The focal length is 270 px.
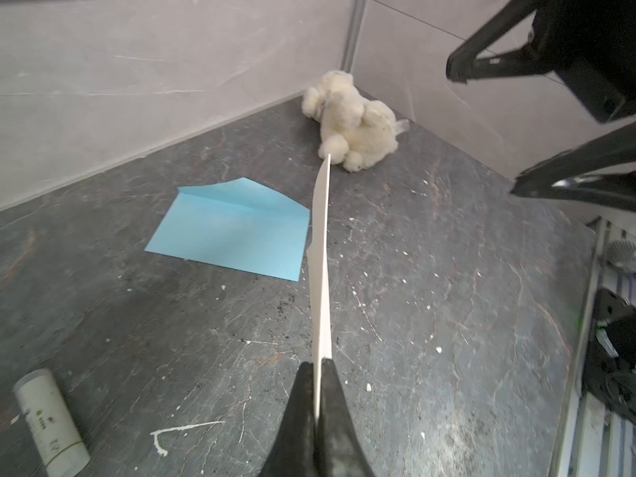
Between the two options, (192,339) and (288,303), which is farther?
(288,303)

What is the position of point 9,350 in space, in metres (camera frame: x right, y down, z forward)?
(-0.329, 0.112, 0.288)

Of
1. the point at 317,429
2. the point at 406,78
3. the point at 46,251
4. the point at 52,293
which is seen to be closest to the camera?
the point at 317,429

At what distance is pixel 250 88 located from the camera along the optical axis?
1.955 feet

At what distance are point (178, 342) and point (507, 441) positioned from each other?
0.40m

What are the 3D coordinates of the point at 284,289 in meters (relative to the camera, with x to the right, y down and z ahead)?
(-0.048, 0.065, 0.378)

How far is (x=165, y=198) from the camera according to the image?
1.410ft

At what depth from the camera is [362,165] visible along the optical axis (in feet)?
1.76

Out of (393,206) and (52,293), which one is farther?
(393,206)

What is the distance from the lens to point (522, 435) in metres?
0.33

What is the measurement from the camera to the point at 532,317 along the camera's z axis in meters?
0.42

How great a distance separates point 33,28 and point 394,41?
2.337 ft

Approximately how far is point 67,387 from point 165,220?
21.3 cm

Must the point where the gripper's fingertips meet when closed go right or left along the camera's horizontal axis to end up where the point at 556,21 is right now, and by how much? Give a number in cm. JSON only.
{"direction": "right", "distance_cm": 13.8}

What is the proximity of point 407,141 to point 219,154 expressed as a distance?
433mm

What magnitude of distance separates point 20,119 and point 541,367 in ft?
2.56

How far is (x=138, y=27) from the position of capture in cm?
38.5

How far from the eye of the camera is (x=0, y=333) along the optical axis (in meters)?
0.29

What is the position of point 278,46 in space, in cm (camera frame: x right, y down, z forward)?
(-9.1, -40.8, 58.6)

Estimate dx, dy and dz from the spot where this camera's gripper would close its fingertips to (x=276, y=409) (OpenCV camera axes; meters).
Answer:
(-0.044, 0.127, 0.203)

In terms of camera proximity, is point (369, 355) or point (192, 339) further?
point (369, 355)

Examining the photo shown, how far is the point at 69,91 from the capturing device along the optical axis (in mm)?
371

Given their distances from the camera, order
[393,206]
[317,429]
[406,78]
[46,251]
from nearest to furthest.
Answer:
[317,429] < [46,251] < [393,206] < [406,78]

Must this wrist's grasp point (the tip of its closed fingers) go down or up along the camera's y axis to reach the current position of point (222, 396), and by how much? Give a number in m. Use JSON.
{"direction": "down", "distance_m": 0.114}

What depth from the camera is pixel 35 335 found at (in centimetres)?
30.0

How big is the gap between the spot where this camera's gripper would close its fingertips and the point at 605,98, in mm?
209

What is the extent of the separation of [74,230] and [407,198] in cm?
54.5
